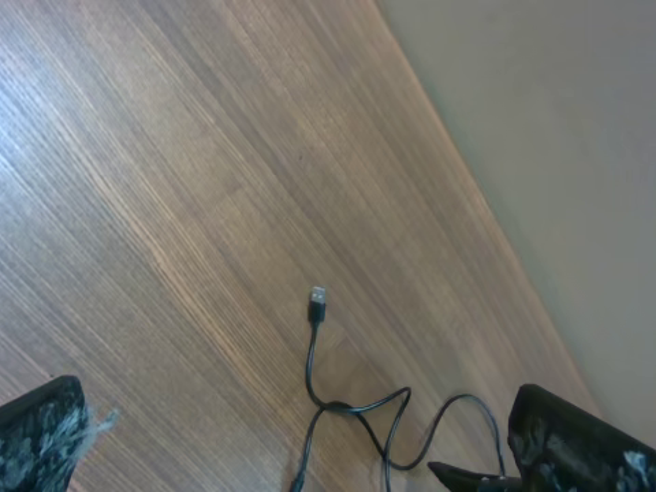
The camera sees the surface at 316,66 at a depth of 44.1 centimetres.
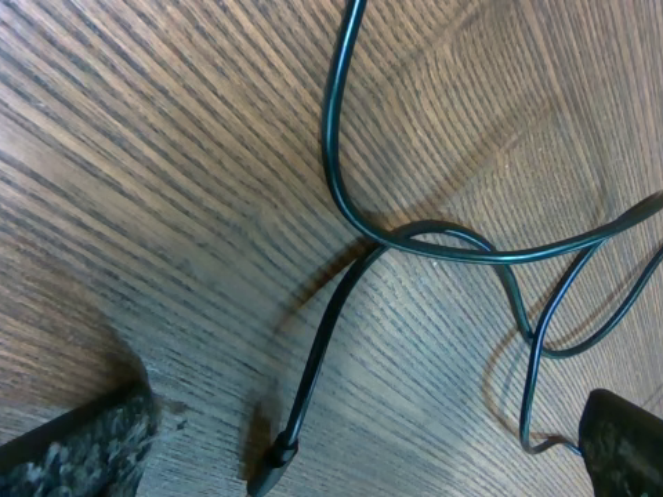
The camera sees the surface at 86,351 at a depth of 9.3 centimetres.
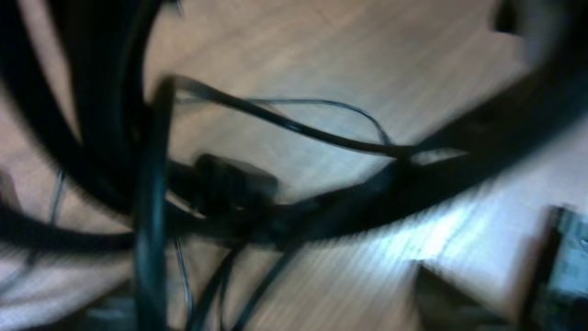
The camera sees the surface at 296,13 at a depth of 30.5 centimetres.
